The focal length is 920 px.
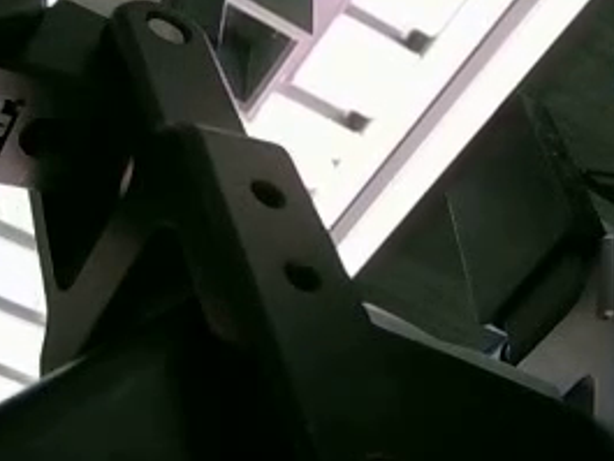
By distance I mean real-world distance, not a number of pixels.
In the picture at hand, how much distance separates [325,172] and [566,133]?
1096mm

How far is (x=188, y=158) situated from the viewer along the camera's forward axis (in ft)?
0.30

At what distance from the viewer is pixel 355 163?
0.36 meters

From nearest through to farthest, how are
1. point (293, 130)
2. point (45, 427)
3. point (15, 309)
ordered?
point (45, 427), point (293, 130), point (15, 309)

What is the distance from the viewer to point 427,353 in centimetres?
9.3

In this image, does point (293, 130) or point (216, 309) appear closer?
point (216, 309)

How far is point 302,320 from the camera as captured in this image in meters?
0.08

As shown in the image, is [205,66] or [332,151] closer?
[205,66]

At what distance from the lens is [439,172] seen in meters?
0.36

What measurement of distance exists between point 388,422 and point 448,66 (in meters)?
0.27

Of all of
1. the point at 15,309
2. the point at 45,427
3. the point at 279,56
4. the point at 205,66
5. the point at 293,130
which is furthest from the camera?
the point at 15,309

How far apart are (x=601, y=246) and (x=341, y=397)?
0.07 metres

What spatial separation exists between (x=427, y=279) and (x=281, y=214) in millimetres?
1502

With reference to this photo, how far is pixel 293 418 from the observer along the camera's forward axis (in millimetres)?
71

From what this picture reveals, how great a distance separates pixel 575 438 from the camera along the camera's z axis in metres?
0.09

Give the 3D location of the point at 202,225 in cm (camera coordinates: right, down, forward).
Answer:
(-1.0, -0.1, 8.6)

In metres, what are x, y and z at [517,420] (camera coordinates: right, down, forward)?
(0.020, 0.018, 0.092)

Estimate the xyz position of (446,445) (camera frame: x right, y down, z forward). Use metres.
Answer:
(0.011, 0.017, 0.076)

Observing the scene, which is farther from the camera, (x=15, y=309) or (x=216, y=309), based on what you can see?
(x=15, y=309)

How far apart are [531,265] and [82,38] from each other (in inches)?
2.79

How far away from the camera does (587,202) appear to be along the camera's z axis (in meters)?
0.14

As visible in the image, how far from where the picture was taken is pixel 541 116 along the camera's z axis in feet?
0.51

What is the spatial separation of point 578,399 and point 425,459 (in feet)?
0.13
